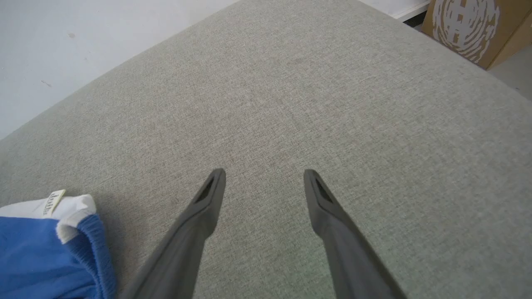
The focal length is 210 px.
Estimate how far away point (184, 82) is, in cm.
23.6
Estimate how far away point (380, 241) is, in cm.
12.4
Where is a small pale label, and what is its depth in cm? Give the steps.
Pixel: (54, 197)
Opposite edges: (44, 216), (58, 190)
Size in pixels = √((58 − 44)² + (216 − 190)²) = 30 px
True size ≈ 2.5 cm
Distance from the camera = focal length × true size / size in pixels = 210 × 2.5 / 30 = 17.5 cm
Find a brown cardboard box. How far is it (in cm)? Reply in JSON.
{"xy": [481, 27], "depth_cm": 49.8}
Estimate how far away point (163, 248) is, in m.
0.064
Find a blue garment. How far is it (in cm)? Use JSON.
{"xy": [56, 266], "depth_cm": 14.7}
